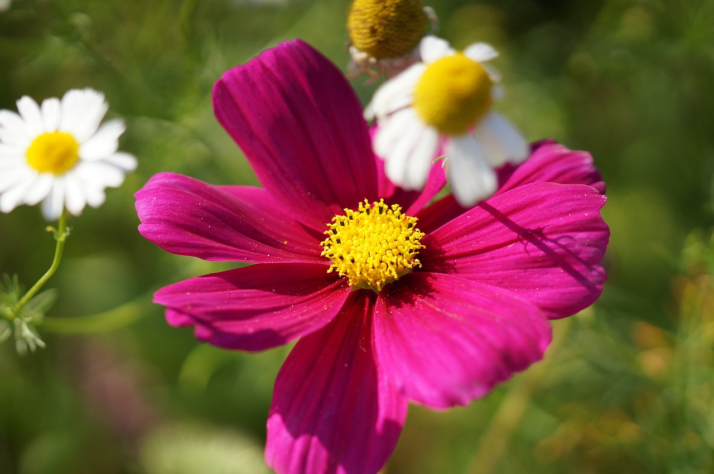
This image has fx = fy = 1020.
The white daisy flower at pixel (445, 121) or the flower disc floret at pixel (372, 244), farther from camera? The flower disc floret.
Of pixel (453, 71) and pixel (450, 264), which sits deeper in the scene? Pixel (450, 264).
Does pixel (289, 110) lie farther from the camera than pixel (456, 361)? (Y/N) Y.
